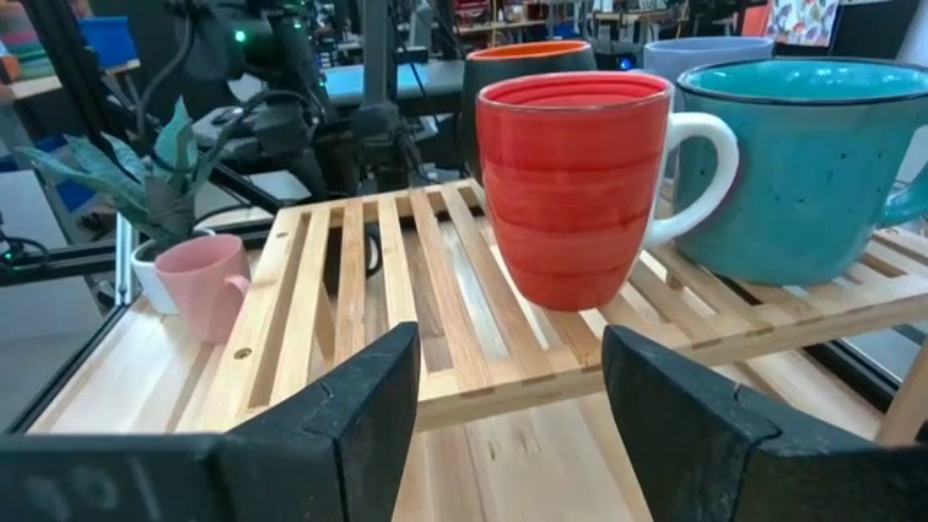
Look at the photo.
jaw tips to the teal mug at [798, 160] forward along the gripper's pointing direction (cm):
12
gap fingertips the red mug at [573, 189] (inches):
4
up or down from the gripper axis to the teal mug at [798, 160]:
up
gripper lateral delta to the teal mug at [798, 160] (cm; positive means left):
-14
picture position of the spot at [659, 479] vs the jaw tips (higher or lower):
lower
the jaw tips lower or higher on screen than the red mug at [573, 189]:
lower
